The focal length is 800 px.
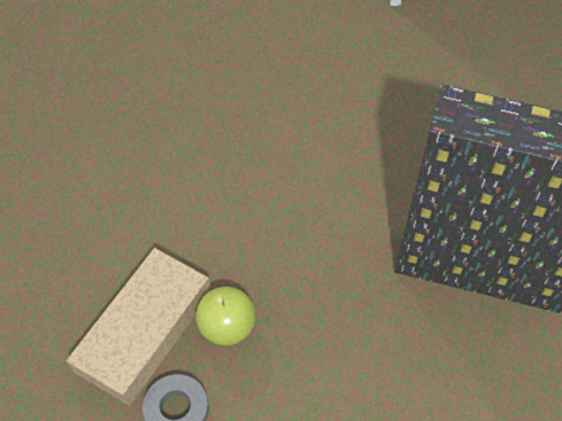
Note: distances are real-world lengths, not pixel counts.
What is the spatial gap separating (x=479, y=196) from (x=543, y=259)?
12.0 cm

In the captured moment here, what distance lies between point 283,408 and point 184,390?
10.5cm

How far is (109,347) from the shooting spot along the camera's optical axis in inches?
32.97

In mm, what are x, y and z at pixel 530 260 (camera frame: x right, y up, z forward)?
(256, -52, 811)

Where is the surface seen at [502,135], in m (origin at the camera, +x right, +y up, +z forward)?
(0.188, 0.064, 0.677)

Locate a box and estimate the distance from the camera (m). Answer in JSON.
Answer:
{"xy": [139, 326], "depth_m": 0.849}

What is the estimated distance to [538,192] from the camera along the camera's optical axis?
27.88 inches

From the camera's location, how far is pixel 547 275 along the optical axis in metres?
0.826

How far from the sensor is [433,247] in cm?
84.3

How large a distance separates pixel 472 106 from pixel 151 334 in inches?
15.84

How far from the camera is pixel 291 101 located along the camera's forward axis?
1.045 m

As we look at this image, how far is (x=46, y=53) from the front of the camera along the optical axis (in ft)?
3.568

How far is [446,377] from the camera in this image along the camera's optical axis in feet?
2.799

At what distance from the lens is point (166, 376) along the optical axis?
0.840m
